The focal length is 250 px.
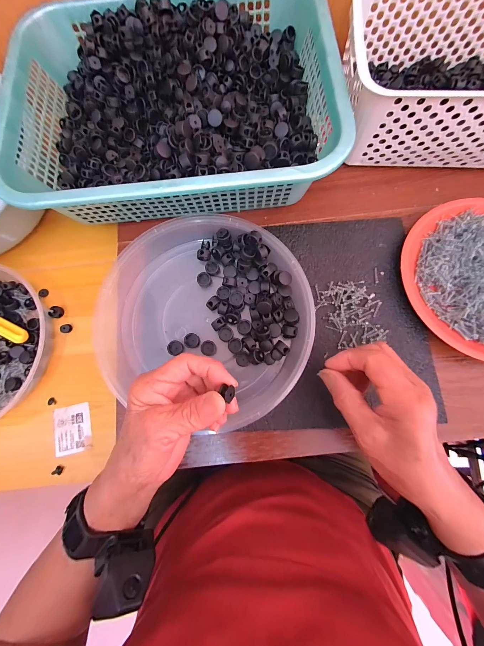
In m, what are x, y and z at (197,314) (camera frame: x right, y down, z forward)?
(-0.055, -0.013, 0.307)

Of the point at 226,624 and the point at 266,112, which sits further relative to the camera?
the point at 266,112

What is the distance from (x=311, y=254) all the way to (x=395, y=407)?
0.651 feet

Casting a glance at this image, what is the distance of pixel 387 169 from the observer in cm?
34.4

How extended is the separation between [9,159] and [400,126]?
1.445ft

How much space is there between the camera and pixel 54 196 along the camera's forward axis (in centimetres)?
24.7

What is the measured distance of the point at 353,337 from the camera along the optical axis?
0.299 metres

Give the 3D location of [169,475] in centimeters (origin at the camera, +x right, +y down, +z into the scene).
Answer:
(-6.2, 12.7, 22.3)

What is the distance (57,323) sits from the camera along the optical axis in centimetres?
35.5

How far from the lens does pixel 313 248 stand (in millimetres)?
318

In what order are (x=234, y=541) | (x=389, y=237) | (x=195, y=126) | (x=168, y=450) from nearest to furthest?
(x=168, y=450)
(x=195, y=126)
(x=234, y=541)
(x=389, y=237)

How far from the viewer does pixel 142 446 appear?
186mm

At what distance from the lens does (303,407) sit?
294 mm

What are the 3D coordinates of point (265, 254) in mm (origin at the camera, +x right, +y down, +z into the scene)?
(27, -82, 286)

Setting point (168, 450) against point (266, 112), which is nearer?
point (168, 450)

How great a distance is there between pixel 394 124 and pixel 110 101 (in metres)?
0.356

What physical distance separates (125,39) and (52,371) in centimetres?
43.9

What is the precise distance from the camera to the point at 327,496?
348 mm

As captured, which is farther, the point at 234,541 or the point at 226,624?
the point at 234,541

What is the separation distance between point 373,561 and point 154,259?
1.328ft

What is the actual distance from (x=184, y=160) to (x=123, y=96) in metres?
0.183

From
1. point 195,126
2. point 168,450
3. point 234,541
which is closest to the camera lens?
point 168,450

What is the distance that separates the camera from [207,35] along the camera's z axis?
0.277m
